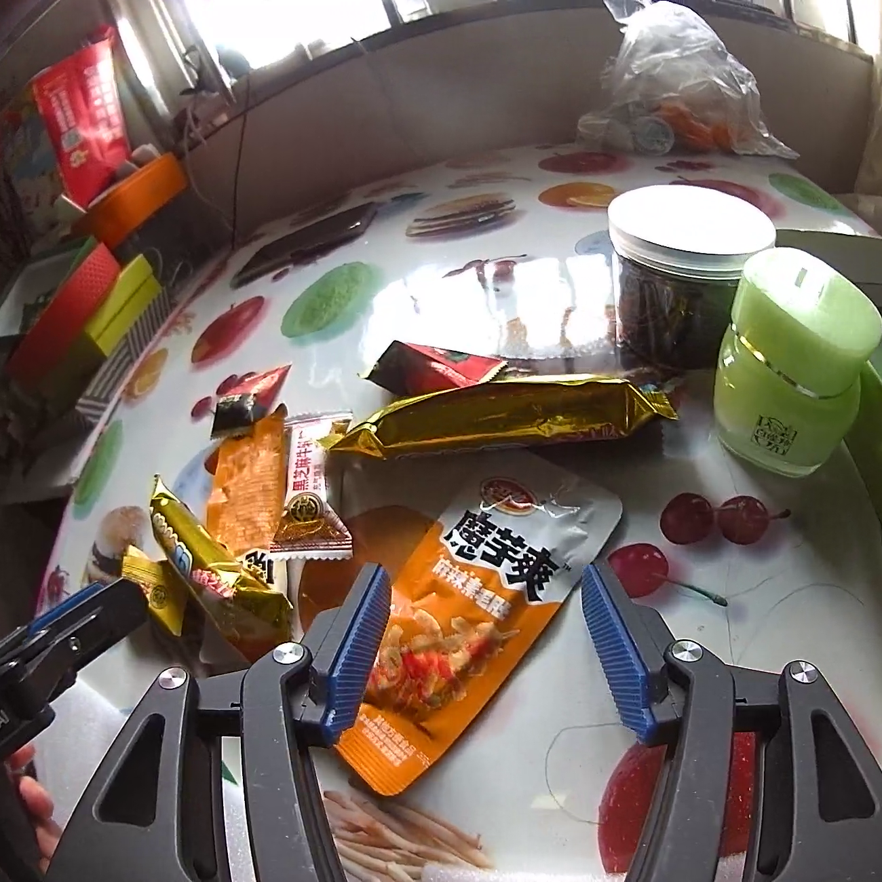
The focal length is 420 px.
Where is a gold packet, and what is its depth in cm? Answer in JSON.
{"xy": [524, 412], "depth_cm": 14.5}
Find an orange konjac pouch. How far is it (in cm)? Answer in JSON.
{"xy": [509, 549], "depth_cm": 13.2}
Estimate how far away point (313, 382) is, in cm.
21.8
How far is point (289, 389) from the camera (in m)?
0.222
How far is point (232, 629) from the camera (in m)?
0.114
